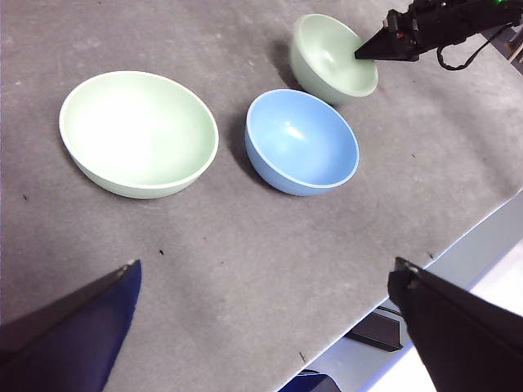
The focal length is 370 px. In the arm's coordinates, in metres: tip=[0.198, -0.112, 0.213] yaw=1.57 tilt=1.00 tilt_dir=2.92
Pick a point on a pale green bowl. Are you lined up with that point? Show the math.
Pale green bowl: at (138, 130)
Going straight down, the gripper lands at: (182, 373)
Offset right in the picture ≈ -0.079 m
Offset up in the picture ≈ 0.231 m
Picture right, in the arm's axes = (cos(yaw), sin(yaw)) = (cos(1.57), sin(1.57)) = (0.001, 1.000)
Picture up, in the arm's axes = (-sin(yaw), cos(yaw)) = (-1.000, 0.001)
Move = offset right * picture right + offset up * picture up = -0.079 * (0.001, 1.000) + 0.231 * (-1.000, 0.001) = (-0.231, -0.079) m
Goal = tip + move = (0.198, -0.112) + (-0.231, -0.079) = (-0.033, -0.191) m
Length of the move = sqrt((-0.231)^2 + (-0.079)^2) = 0.244 m
Lined up (within 0.02 m)? 0.244 >= 0.02, so no
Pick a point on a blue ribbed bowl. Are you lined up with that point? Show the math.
Blue ribbed bowl: at (302, 140)
Going straight down, the gripper lands at: (182, 373)
Offset right in the picture ≈ 0.116 m
Offset up in the picture ≈ 0.277 m
Picture right, in the arm's axes = (cos(yaw), sin(yaw)) = (cos(1.57), sin(1.57)) = (0.001, 1.000)
Picture up, in the arm's axes = (-sin(yaw), cos(yaw)) = (-1.000, 0.001)
Move = offset right * picture right + offset up * picture up = 0.116 * (0.001, 1.000) + 0.277 * (-1.000, 0.001) = (-0.277, 0.116) m
Goal = tip + move = (0.198, -0.112) + (-0.277, 0.116) = (-0.079, 0.004) m
Length of the move = sqrt((-0.277)^2 + 0.116^2) = 0.300 m
Lined up (within 0.02 m)? 0.300 >= 0.02, so no
